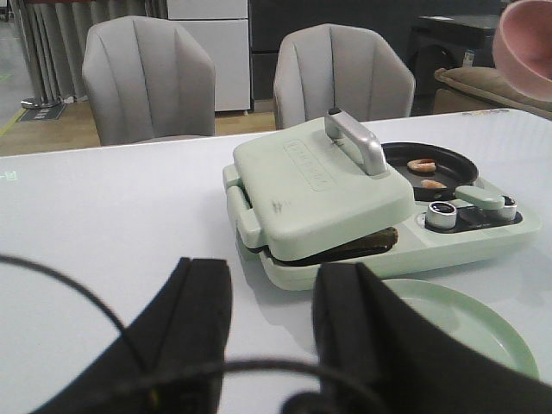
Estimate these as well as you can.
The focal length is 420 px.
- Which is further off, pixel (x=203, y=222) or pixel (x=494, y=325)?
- Pixel (x=203, y=222) is further.
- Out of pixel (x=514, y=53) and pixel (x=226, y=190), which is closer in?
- Going with pixel (x=514, y=53).
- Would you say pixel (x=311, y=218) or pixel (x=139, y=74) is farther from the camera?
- Pixel (x=139, y=74) is more distant.
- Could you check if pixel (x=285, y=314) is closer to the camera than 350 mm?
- No
